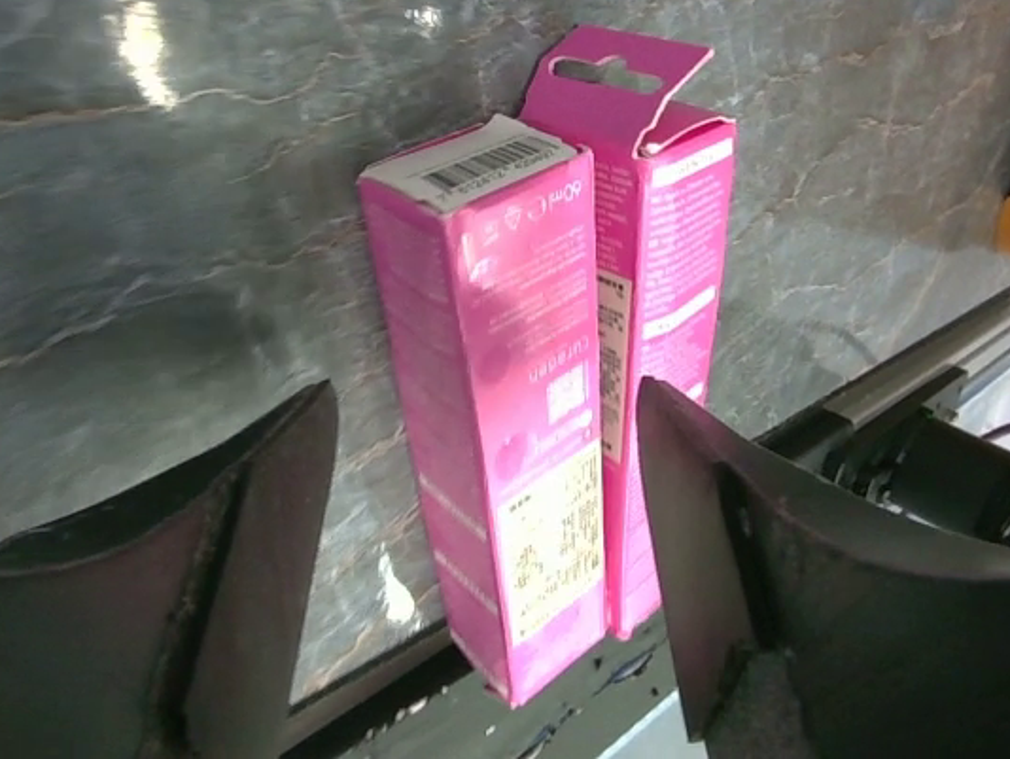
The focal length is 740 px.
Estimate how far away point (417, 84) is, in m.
0.15
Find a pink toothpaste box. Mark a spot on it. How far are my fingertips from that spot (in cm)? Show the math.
Where the fingertips would meet: pixel (484, 400), depth ≈ 14.9 cm
Pink toothpaste box: pixel (479, 224), depth ≈ 13.2 cm
Ahead = object depth - fingertip depth = 13.2 - 14.9 = -1.7 cm
Right of the fingertips ≈ -0.1 cm
Down from the fingertips ≈ -3.3 cm
Distance = √(ahead² + right² + down²) = √((-1.7)² + (-0.1)² + (-3.3)²) = 3.7 cm
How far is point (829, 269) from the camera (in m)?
0.32
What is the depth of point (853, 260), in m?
0.34
